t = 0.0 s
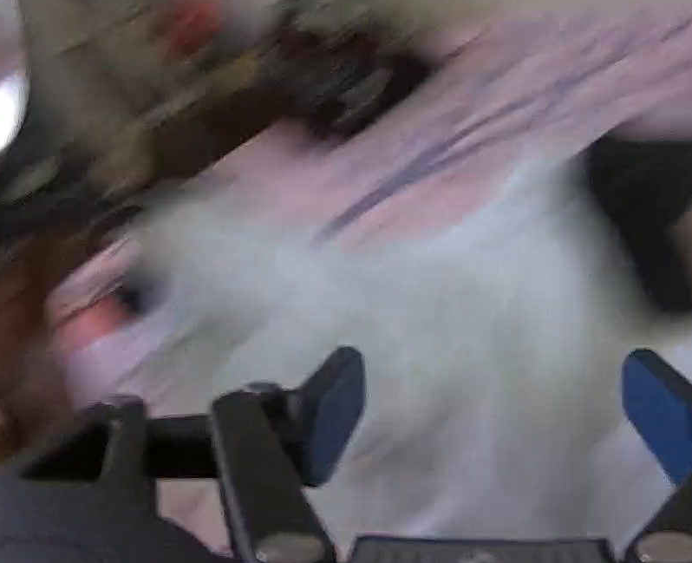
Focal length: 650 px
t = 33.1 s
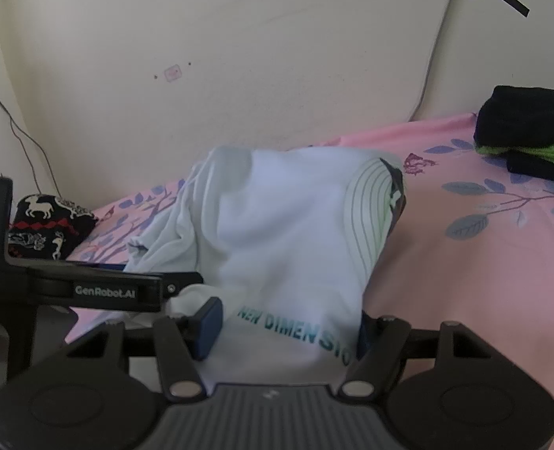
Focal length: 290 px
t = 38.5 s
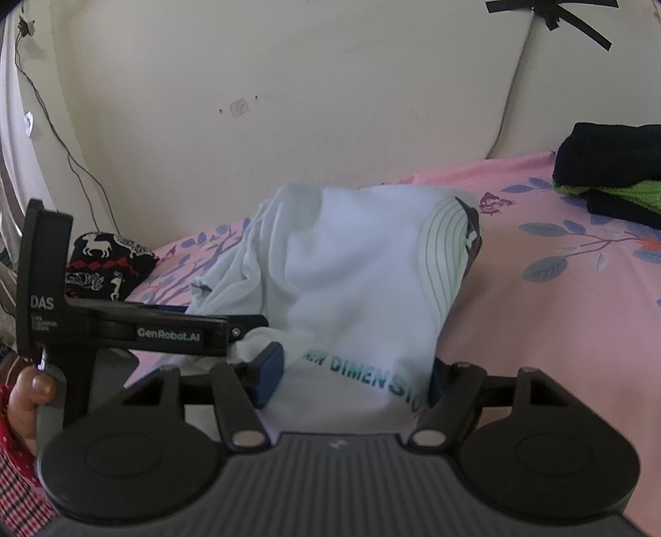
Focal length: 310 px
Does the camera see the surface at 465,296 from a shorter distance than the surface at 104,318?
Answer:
no
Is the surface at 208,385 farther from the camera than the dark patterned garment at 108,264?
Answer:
no
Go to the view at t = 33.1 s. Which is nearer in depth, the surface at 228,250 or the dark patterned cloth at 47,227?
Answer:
the surface at 228,250
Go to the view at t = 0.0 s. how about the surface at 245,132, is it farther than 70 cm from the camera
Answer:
yes
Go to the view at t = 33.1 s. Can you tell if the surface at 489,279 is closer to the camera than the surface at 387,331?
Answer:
no
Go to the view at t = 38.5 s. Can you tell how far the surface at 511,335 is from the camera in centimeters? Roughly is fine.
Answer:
15 cm
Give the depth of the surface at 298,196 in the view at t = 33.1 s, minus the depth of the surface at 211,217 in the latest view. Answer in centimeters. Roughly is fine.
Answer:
-40 cm
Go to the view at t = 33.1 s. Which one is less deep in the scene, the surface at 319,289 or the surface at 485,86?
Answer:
the surface at 319,289
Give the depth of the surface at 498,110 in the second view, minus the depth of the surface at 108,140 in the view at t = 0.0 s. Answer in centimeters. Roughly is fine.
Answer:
-68 cm
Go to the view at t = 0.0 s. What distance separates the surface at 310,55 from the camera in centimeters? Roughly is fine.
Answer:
67 cm
